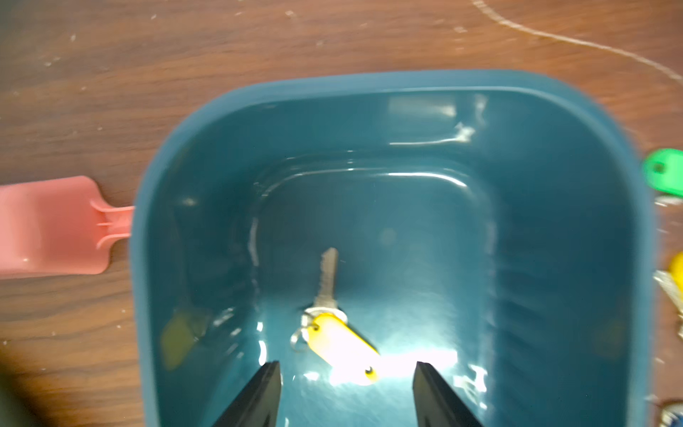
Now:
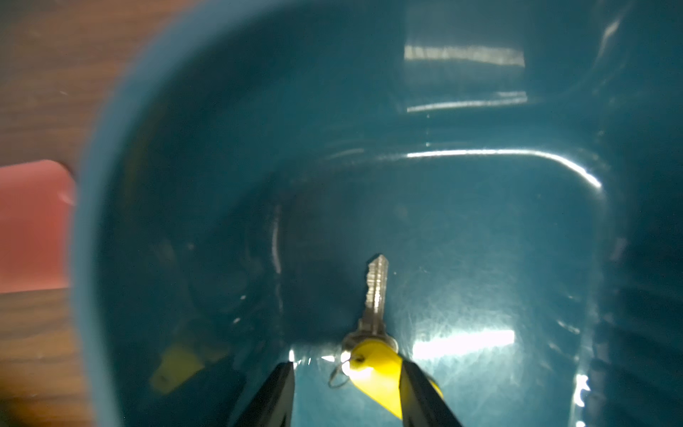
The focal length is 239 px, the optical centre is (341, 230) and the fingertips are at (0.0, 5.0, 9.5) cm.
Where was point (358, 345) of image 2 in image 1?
[314, 317]
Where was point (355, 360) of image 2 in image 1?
[312, 329]
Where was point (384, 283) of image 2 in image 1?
[335, 270]
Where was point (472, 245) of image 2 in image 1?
[397, 241]
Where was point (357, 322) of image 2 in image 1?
[313, 299]
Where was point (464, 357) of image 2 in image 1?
[396, 327]
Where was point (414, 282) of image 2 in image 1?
[357, 269]
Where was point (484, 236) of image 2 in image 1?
[405, 235]
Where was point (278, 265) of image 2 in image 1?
[254, 254]
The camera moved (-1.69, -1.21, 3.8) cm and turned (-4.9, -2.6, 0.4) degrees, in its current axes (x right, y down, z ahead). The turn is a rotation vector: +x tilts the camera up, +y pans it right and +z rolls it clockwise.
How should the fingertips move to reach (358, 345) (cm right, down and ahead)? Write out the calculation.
Match in image 1: (314, 317)
Lens distortion: small
With the camera's turn undone = (314, 317) rotated by (4.9, 2.6, -0.4) degrees = (326, 294)
Disparity in y = 294 - 345 = -51 px
Pixels from centre = 294 - 230 = 64 px
Depth = (focal length · move down - pixels from centre · move ahead) / disparity = (239 · (-1.21) - 64 · 3.8) / (-51) = (-289.19 - 243.2) / (-51) = -532.39 / (-51) = 10.4 cm
Right of the camera ≈ 0.7 cm
Down from the camera ≈ 4.7 cm
Offset = (right, down, depth) - fingertips = (0.7, 4.7, 10.4) - (0.0, 5.0, 9.5) = (0.7, -0.3, 0.9) cm
Is that point where the fingertips would close? maybe
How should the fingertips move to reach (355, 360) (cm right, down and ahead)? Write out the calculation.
Match in image 1: (312, 329)
Lens distortion: small
With the camera's turn undone = (312, 329) rotated by (4.9, 2.6, -0.4) degrees = (324, 306)
Disparity in y = 306 - 360 = -54 px
Pixels from centre = 306 - 230 = 76 px
Depth = (focal length · move down - pixels from centre · move ahead) / disparity = (239 · (-1.21) - 76 · 3.8) / (-54) = (-289.19 - 288.8) / (-54) = -577.99 / (-54) = 10.7 cm
Right of the camera ≈ 0.6 cm
Down from the camera ≈ 5.4 cm
Offset = (right, down, depth) - fingertips = (0.6, 5.4, 10.7) - (0.0, 5.0, 9.5) = (0.6, 0.4, 1.2) cm
Is that point where the fingertips would close? maybe
